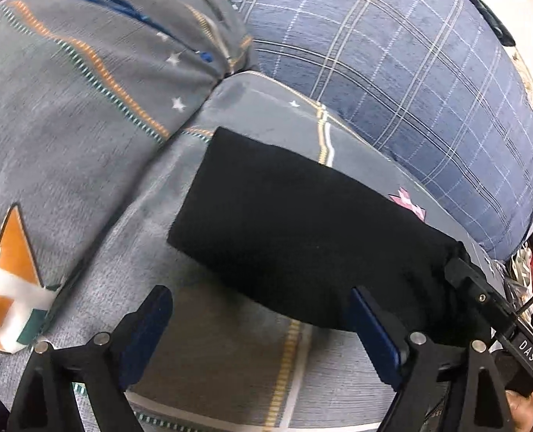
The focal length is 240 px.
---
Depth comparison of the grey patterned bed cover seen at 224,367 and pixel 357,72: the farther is pixel 357,72.
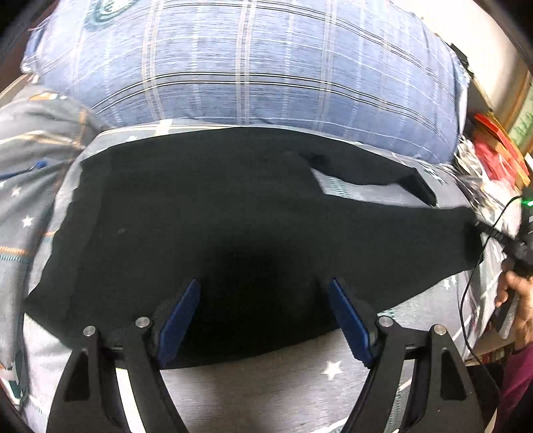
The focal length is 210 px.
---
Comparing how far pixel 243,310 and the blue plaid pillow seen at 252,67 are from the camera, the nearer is pixel 243,310.
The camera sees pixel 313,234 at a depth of 17.5 cm.
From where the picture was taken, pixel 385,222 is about 19.9 cm away.
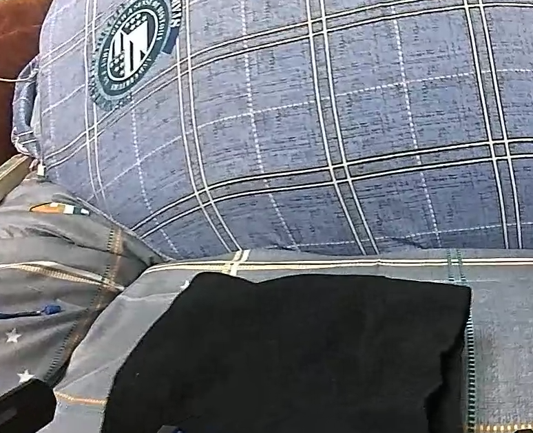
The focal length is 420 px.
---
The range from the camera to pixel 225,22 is 44.1 cm.
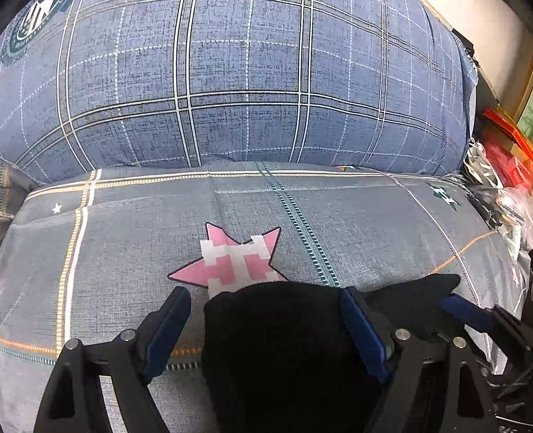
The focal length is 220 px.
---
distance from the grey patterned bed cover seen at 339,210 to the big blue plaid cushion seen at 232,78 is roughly 20.3 cm
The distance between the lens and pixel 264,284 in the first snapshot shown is 14.1 cm.
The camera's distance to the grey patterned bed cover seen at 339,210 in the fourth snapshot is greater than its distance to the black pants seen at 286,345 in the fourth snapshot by 14.6 cm.
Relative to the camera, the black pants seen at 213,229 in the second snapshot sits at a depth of 16.2 cm.
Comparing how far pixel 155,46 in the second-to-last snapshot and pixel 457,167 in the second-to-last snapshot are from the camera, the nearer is pixel 457,167 in the second-to-last snapshot.
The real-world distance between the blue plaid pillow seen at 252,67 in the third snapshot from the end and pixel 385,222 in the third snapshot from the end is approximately 30.9 cm.
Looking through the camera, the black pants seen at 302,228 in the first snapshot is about 16.5 cm away.
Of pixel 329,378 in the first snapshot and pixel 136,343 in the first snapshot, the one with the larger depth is pixel 329,378 in the first snapshot.
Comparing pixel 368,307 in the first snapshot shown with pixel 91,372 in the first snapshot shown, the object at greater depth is pixel 368,307 in the first snapshot shown.
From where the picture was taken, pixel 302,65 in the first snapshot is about 33.3 cm away.
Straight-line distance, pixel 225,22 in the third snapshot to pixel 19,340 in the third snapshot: 39.6 cm.
